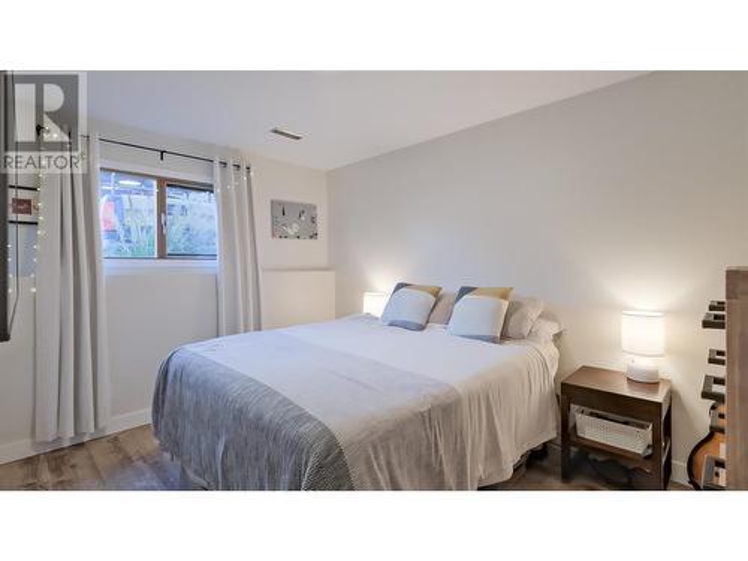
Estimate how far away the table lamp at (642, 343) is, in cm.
185.8
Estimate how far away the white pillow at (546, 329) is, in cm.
222.0
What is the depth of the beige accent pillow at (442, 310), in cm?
266.4
